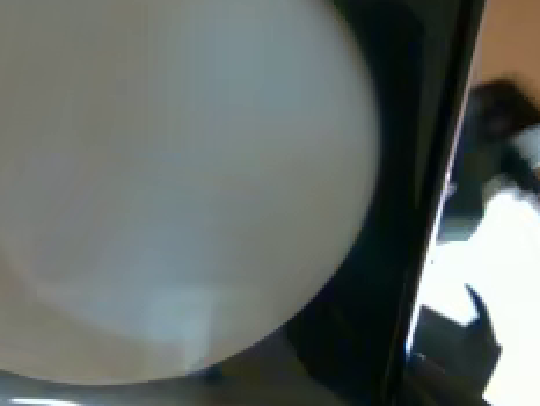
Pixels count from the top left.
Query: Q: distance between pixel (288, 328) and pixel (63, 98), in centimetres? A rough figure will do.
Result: about 4 cm
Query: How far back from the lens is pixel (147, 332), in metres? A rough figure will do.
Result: about 0.09 m
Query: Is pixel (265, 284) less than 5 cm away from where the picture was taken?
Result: no
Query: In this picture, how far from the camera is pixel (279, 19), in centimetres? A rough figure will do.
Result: about 7 cm
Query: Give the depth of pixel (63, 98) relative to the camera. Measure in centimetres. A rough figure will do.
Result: about 7 cm
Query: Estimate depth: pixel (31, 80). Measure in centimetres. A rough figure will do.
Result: about 7 cm
